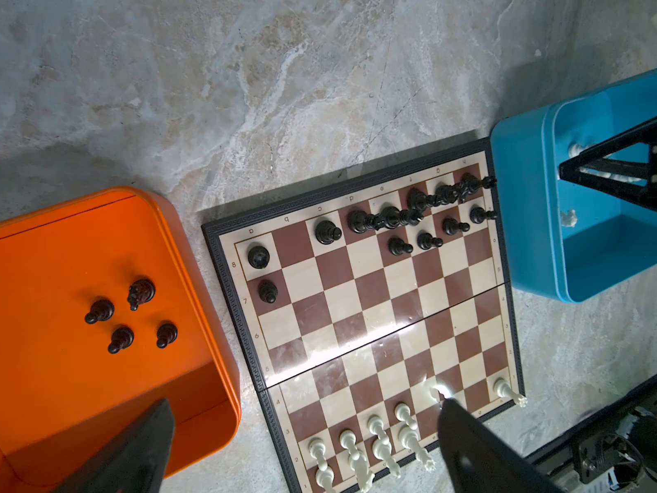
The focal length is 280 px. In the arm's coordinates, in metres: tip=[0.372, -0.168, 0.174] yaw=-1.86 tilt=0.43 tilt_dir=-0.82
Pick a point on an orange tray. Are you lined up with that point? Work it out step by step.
Orange tray: at (27, 397)
Spot straight below the gripper: (263, 301)
Error right in the picture ≈ -0.182 m
Error up in the picture ≈ -0.065 m
Picture right, in the arm's axes = (cos(yaw), sin(yaw)) = (cos(-1.86), sin(-1.86)) = (-0.285, -0.958)
Picture up, in the arm's axes = (-sin(yaw), cos(yaw)) = (0.958, -0.285)
Move = error right * picture right + error up * picture up = -0.182 * (-0.285, -0.958) + (-0.065) * (0.958, -0.285) = (-0.010, 0.193) m
Goal = tip + move = (0.372, -0.168) + (-0.010, 0.193) = (0.362, 0.025) m
Distance to move = sqrt((-0.010)^2 + 0.193^2) = 0.193 m
Lined up (within 0.02 m)? 0.193 >= 0.02, so no
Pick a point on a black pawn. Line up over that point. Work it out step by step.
Black pawn: at (328, 231)
Spot straight below the gripper: (263, 301)
Error right in the picture ≈ 0.053 m
Error up in the picture ≈ 0.053 m
Picture right, in the arm's axes = (cos(yaw), sin(yaw)) = (cos(-1.86), sin(-1.86)) = (-0.285, -0.958)
Picture up, in the arm's axes = (-sin(yaw), cos(yaw)) = (0.958, -0.285)
Move = error right * picture right + error up * picture up = 0.053 * (-0.285, -0.958) + 0.053 * (0.958, -0.285) = (0.036, -0.066) m
Goal = tip + move = (0.372, -0.168) + (0.036, -0.066) = (0.408, -0.234) m
Distance to move = sqrt(0.036^2 + (-0.066)^2) = 0.075 m
Lined up before moving (within 0.02 m)? 0.075 >= 0.02, so no
